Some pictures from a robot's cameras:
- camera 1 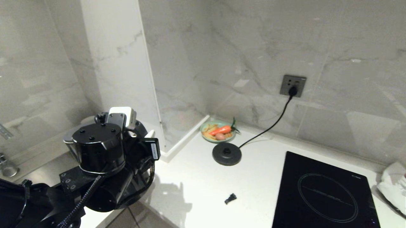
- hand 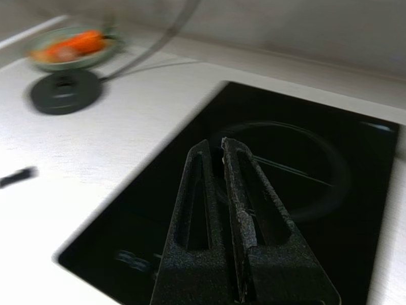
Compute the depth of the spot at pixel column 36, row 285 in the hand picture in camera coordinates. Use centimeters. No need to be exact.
~33 centimetres
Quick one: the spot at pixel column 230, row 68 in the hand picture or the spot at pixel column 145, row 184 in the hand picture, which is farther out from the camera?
the spot at pixel column 230, row 68 in the hand picture
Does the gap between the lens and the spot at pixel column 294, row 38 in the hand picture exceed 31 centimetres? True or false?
true
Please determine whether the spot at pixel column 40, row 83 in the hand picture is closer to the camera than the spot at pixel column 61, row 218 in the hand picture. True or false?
false
